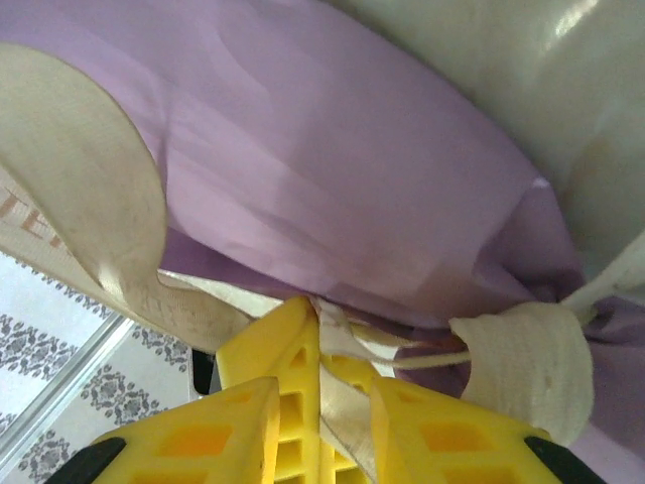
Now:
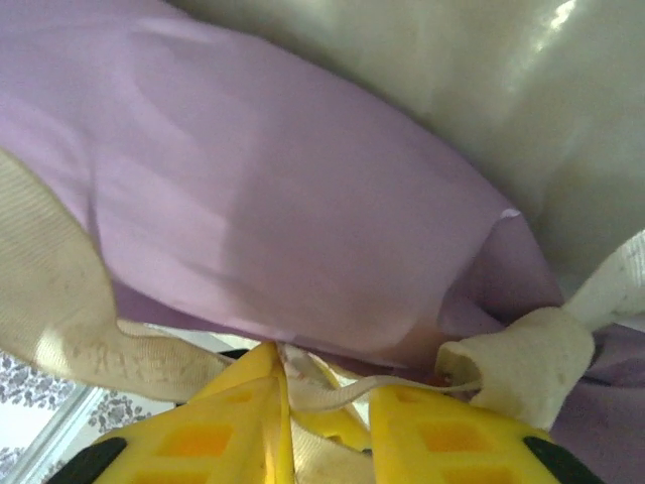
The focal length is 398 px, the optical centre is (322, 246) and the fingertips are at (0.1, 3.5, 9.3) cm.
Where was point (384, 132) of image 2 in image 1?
[435, 100]
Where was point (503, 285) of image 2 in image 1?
[527, 251]
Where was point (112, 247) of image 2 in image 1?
[177, 187]
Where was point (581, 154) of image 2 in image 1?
[610, 132]
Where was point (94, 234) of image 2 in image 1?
[162, 174]
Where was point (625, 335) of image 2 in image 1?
[627, 305]
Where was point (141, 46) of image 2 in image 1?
[227, 2]
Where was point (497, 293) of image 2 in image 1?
[521, 258]
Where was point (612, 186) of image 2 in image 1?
[637, 164]
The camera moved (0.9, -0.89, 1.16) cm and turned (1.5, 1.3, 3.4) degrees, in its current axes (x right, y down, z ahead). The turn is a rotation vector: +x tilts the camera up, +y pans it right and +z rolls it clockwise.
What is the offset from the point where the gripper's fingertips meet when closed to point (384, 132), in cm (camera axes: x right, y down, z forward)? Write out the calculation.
Match in image 1: (435, 100)
Lens distortion: small
With the camera's turn undone = (435, 100) rotated by (-1.5, -1.3, -3.4) degrees = (416, 106)
Shift in x = 416 - 384 = 32 px
Pixels from centre = 416 - 322 = 94 px
Depth = (focal length * move right - pixels from centre * move ahead) / shift = (398 * 0.9 - 94 * 1.16) / 32 = (358.2 - 109.04) / 32 = 249.16 / 32 = 7.8 cm
Right of the camera = (x - centre x) * depth / focal length = (384 - 322) * 7.8 / 398 = 1.2 cm
Down from the camera = (y - centre y) * depth / focal length = (132 - 246) * 7.8 / 398 = -2.2 cm
Offset = (right, down, depth) - fingertips = (1.2, -2.2, 7.8) - (0.1, 3.5, 9.3) = (1.1, -5.7, -1.5) cm
Would the fingertips close on that exact spot? no
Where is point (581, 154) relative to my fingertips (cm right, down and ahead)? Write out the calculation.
Match in image 1: (610, 132)
Lens distortion: small
With the camera's turn undone = (610, 132) rotated by (-1.5, -1.3, -3.4) degrees = (588, 129)
Shift in y = 129 - 154 = -25 px
Pixels from centre = 129 - 246 = -117 px
Depth = (focal length * move down - pixels from centre * move ahead) / shift = (398 * (-0.89) - (-117) * 1.16) / (-25) = (-354.22 - (-135.72)) / (-25) = -218.5 / (-25) = 8.7 cm
Right of the camera = (x - centre x) * depth / focal length = (581 - 322) * 8.7 / 398 = 5.7 cm
Down from the camera = (y - centre y) * depth / focal length = (154 - 246) * 8.7 / 398 = -2.0 cm
Offset = (right, down, depth) - fingertips = (5.7, -2.0, 8.7) - (0.1, 3.5, 9.3) = (5.6, -5.5, -0.6) cm
Would the fingertips close on that exact spot? no
